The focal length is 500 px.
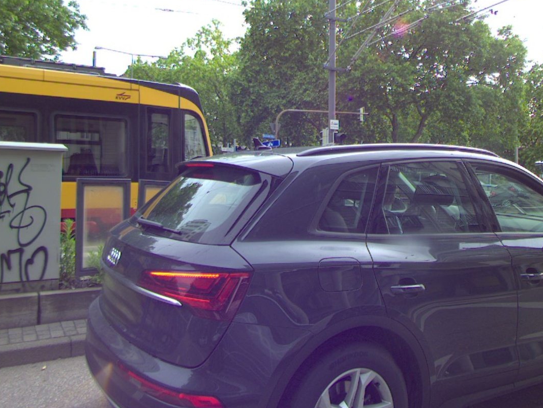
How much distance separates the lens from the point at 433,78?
36777 mm

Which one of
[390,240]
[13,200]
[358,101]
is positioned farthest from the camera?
[358,101]

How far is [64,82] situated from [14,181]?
243 inches

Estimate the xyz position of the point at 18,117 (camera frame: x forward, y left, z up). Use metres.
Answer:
(11.56, 5.83, 1.92)

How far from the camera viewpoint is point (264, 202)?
7.33 ft

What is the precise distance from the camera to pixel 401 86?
35593mm

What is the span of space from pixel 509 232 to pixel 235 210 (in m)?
1.73

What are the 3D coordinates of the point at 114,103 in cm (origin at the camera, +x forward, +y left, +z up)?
(1041, 327, 202)

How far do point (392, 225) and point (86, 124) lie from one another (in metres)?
10.3

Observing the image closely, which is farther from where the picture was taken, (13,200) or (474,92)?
(474,92)

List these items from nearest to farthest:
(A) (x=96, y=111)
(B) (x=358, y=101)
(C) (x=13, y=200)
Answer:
1. (C) (x=13, y=200)
2. (A) (x=96, y=111)
3. (B) (x=358, y=101)

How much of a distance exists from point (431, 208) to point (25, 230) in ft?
11.0

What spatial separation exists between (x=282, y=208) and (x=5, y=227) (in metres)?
3.04

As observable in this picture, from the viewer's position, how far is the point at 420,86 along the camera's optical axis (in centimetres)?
3628

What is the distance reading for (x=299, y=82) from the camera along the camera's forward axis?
143 feet

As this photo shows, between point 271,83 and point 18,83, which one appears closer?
point 18,83

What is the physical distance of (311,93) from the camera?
41.7 meters

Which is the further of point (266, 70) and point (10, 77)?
point (266, 70)

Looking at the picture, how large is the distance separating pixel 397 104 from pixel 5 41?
26507 mm

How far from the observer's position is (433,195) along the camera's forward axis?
302cm

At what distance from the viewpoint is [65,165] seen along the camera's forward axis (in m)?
9.99

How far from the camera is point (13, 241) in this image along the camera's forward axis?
4.32 meters

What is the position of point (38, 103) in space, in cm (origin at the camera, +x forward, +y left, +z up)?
(959, 446, 185)
